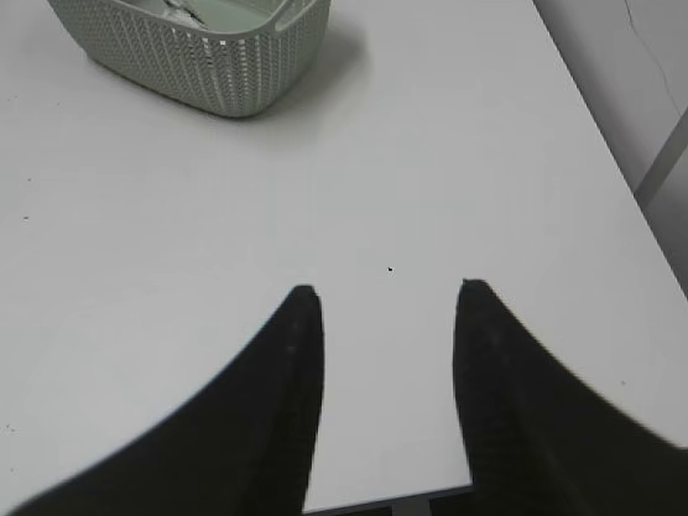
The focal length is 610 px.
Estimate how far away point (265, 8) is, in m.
0.544
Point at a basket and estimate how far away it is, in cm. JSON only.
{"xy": [199, 48], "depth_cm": 40.1}
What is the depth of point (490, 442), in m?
0.092
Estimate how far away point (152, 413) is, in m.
0.330
